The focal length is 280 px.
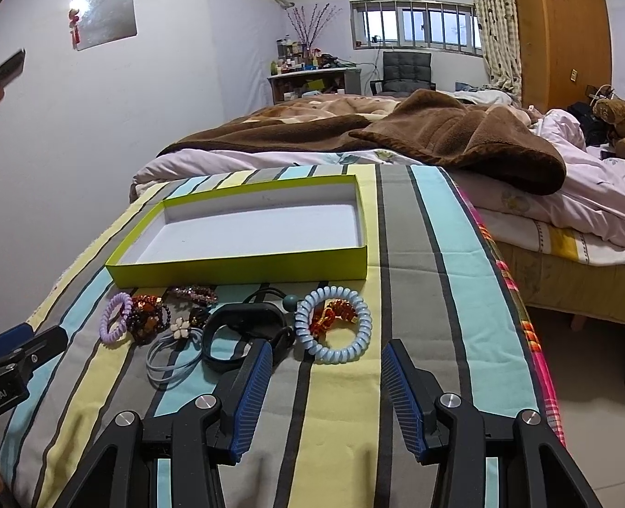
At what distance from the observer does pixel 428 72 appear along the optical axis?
6.260ft

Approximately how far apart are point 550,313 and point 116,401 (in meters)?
0.899

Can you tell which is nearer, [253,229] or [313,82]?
[253,229]

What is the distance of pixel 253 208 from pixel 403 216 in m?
0.189

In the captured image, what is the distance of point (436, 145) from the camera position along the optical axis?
0.572m

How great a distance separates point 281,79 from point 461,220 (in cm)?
260.6

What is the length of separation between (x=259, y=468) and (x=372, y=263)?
7.43 inches

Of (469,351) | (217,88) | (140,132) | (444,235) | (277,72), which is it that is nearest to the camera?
(469,351)

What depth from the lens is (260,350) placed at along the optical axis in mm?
107

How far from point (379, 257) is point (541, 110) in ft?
6.678

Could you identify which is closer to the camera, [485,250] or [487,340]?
[487,340]

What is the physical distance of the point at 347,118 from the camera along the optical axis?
0.794m

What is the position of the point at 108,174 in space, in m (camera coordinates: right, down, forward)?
(-1.029, -0.422, 1.122)

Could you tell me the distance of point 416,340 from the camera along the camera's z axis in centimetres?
17.9

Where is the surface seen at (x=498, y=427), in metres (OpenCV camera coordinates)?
(0.055, 0.050, 0.059)

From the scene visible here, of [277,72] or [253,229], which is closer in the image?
[253,229]

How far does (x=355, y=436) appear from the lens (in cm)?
13.3

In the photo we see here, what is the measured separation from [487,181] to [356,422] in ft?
1.783

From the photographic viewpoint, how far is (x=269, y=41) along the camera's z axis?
206.5 centimetres

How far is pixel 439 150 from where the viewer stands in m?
0.560

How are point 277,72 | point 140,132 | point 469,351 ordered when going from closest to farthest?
point 469,351 → point 140,132 → point 277,72

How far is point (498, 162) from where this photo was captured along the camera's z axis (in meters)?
0.434

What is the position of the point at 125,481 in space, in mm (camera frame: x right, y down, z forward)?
(-46, 52, 39)
